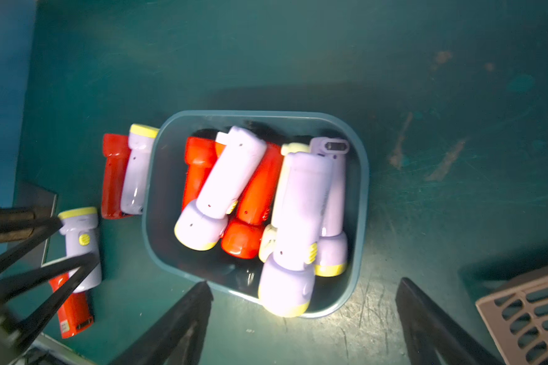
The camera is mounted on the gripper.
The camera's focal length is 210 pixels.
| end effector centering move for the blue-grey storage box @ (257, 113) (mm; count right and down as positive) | -42, -52 |
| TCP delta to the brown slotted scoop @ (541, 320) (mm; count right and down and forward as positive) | 197, 85, 46 |
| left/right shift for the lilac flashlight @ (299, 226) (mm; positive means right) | -3 |
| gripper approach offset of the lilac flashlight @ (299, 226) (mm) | 73 |
